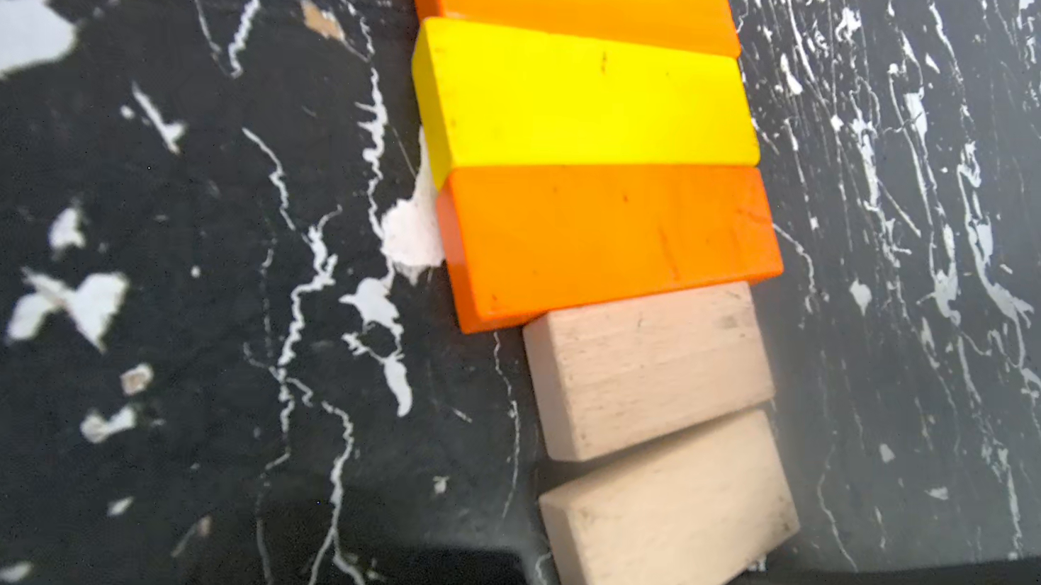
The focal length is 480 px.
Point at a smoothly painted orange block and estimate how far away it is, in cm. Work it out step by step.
Pixel: (558, 238)
Edge pixels: (596, 166), (620, 299)
Size in pixels = sqrt((620 - 596)^2 + (299 - 166)^2) = 135 px
Actual size: about 2.8 cm
Depth = focal length * actual size / size in pixels = 480 * 2.8 / 135 = 10.0 cm
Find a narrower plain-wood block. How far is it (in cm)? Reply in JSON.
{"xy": [662, 524], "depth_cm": 9.6}
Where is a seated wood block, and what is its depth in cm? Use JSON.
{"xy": [524, 96], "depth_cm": 9.8}
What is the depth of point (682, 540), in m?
0.098
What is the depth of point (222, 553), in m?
0.079
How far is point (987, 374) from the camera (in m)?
0.195
